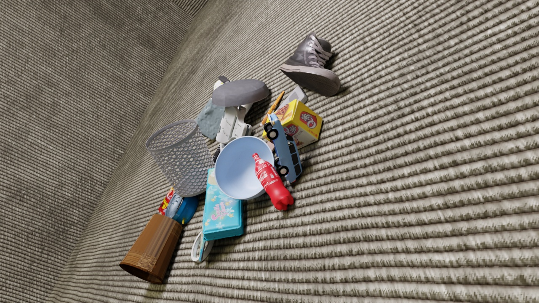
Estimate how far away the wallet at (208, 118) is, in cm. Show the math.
Edges: (221, 106), (204, 136)
Real size parallel to the image plane ≈ 12.0 cm
Size in pixels = sqrt((221 - 204)^2 + (136 - 106)^2) = 34 px
Focal length ≈ 390 px
Distance = focal length * real size / size in pixels = 390 * 12.0 / 34 = 137.6 cm
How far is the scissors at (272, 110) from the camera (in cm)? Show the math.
Edges: (284, 91), (260, 126)
Real size parallel to the image plane ≈ 11.9 cm
Size in pixels = sqrt((284 - 260)^2 + (126 - 91)^2) = 42 px
Distance = focal length * real size / size in pixels = 390 * 11.9 / 42 = 110.5 cm
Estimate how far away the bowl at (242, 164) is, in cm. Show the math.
Edges: (244, 136), (244, 199)
Real size parallel to the image plane ≈ 14.9 cm
Size in pixels = 199 - 136 = 63 px
Distance = focal length * real size / size in pixels = 390 * 14.9 / 63 = 92.2 cm
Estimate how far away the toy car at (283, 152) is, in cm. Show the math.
Edges: (271, 113), (294, 181)
Real size parallel to the image plane ≈ 14.8 cm
Size in pixels = sqrt((294 - 271)^2 + (181 - 113)^2) = 72 px
Distance = focal length * real size / size in pixels = 390 * 14.8 / 72 = 80.2 cm
